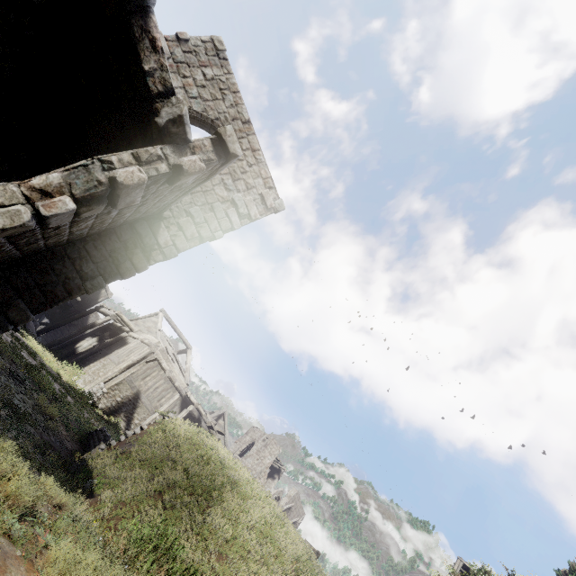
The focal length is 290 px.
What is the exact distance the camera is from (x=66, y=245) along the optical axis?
716 centimetres

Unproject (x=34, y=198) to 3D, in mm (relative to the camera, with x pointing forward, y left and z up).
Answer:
(3447, 3033, 1072)

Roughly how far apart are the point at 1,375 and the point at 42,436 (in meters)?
2.60

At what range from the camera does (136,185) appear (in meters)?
3.63

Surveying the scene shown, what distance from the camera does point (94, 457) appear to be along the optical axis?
8.40 meters

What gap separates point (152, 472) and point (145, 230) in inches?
259

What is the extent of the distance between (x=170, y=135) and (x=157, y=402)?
2318 centimetres

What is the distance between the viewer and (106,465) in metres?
8.09

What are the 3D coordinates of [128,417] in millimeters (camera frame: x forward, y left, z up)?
(20938, 11614, -9389)

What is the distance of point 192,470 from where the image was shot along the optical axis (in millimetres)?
7535

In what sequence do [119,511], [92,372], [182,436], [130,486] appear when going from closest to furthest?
[119,511] < [130,486] < [182,436] < [92,372]

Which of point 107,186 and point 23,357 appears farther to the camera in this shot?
point 23,357

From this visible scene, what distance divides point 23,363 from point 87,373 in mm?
9434

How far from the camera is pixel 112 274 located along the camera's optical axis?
7.79m

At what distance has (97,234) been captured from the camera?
24.8 feet

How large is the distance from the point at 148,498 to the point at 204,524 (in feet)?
5.35

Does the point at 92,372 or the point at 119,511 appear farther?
the point at 92,372

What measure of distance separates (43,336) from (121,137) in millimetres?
40059

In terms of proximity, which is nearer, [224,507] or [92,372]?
[224,507]

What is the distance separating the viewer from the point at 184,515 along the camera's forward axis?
20.2 ft

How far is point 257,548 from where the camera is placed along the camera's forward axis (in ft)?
19.7

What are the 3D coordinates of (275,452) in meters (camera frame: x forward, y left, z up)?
(36.50, 1.54, -20.82)

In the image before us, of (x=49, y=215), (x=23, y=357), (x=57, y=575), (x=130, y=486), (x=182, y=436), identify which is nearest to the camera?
(x=57, y=575)
